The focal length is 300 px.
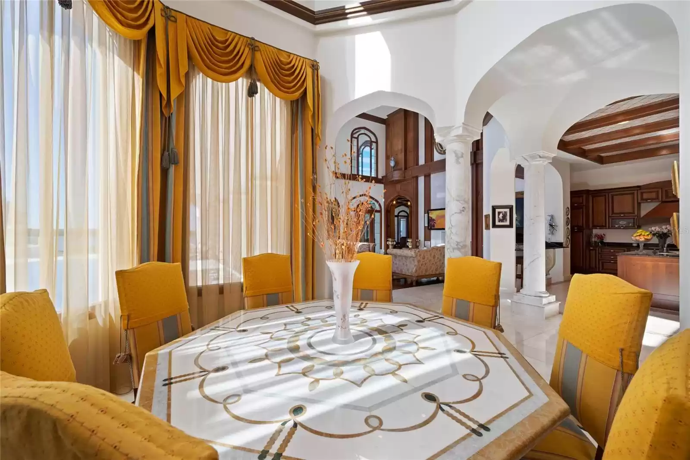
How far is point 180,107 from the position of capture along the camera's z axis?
2.53 meters

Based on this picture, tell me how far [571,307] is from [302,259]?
2513 millimetres

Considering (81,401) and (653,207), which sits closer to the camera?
(81,401)

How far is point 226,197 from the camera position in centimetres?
280

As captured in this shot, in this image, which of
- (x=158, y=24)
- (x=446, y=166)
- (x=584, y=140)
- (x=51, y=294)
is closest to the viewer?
(x=51, y=294)

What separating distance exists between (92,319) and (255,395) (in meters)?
1.99

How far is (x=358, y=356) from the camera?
3.81 feet

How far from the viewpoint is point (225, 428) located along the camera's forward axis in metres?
0.75

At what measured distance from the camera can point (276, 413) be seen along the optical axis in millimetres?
806

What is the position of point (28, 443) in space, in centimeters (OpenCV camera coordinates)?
(-40, 27, 37)

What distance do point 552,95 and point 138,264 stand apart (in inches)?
188

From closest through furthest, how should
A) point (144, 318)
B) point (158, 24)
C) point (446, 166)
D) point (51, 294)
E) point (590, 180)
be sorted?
point (144, 318) < point (51, 294) < point (158, 24) < point (446, 166) < point (590, 180)

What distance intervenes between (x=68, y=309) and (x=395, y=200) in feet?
32.7

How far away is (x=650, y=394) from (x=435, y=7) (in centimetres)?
361

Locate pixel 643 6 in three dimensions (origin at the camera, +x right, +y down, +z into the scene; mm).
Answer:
(1975, -1478, 1957)

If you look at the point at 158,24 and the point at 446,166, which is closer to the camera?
the point at 158,24

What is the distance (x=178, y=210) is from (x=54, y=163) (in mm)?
794

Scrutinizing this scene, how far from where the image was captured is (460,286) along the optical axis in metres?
2.00

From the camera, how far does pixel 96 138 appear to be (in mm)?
2154

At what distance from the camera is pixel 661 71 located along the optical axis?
2953 mm

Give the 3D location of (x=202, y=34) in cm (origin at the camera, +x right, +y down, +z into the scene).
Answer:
(-124, -171, 258)

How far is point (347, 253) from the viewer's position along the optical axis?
1334 millimetres

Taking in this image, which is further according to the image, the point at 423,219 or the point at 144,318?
the point at 423,219
